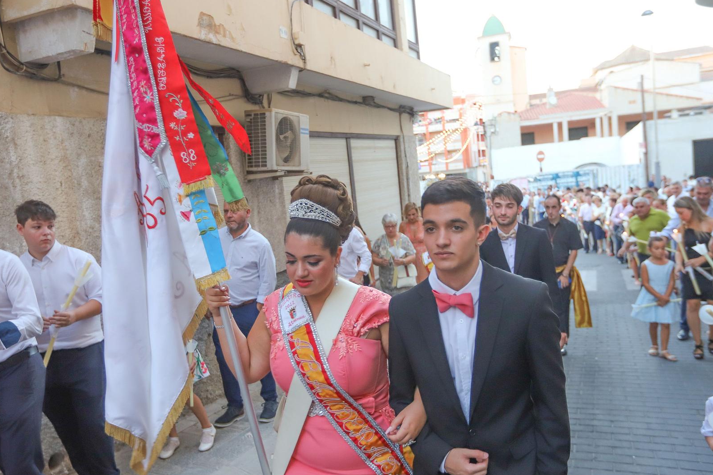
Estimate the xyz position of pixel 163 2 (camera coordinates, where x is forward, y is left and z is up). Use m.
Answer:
(4.87, 1.55, 1.90)

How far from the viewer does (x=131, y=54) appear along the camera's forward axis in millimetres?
2577

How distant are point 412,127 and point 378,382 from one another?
1123cm

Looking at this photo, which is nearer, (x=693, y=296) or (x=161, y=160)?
(x=161, y=160)

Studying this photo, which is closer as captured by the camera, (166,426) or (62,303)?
(166,426)

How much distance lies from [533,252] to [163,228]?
11.5 ft

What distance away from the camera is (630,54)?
71.3m

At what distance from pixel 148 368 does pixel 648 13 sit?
3384cm

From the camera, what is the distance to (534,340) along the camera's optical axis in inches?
79.9

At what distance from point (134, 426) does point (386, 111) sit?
32.2 ft

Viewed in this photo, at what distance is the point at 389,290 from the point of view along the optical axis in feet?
27.4

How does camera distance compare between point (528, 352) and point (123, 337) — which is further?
point (123, 337)

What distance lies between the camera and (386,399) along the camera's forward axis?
2.53 metres

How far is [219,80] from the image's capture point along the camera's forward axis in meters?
6.69

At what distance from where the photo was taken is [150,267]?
2718 millimetres

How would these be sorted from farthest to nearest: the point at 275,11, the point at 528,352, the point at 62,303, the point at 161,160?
the point at 275,11
the point at 62,303
the point at 161,160
the point at 528,352

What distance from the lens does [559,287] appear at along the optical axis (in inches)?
255

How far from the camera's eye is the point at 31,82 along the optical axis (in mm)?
4633

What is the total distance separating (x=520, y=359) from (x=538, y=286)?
27 centimetres

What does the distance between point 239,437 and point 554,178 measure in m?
27.1

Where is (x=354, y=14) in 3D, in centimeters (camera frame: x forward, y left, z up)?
(961, 3, 359)

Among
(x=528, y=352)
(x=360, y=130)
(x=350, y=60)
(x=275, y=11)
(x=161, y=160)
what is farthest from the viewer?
(x=360, y=130)

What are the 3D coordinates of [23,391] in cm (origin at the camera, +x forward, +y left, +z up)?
(346, 189, -87)
